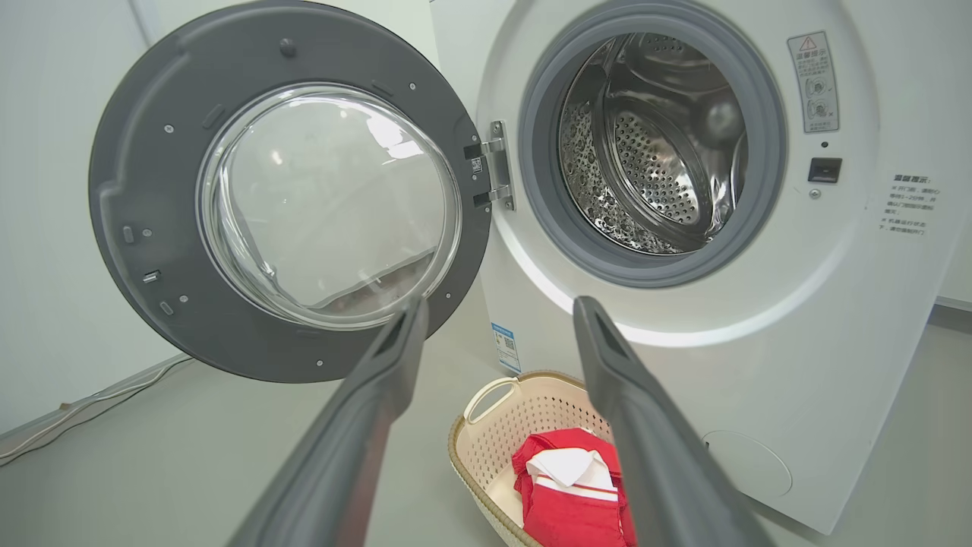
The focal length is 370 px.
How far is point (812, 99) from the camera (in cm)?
29.4
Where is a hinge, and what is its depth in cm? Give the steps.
Position in the image: (497, 162)
Edges: (492, 122), (502, 201)
Size in pixels = √((502 − 492)² + (201 − 122)²) = 80 px
Physical size ≈ 11.7 cm
Depth = focal length × physical size ÷ size in pixels = 370 × 11.7 ÷ 80 = 54.1 cm
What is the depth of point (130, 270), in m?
0.348
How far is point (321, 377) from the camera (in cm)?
49.0
